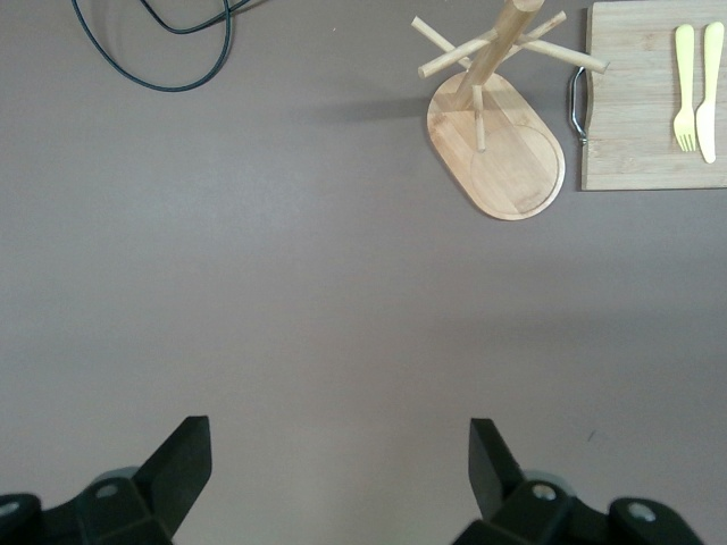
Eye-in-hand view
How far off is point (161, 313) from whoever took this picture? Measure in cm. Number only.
64.9
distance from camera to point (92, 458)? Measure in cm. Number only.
68.2
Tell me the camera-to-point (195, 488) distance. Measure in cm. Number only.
13.8
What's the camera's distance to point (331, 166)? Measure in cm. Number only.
61.5
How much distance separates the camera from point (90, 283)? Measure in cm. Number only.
64.7
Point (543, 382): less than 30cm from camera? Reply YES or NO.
NO
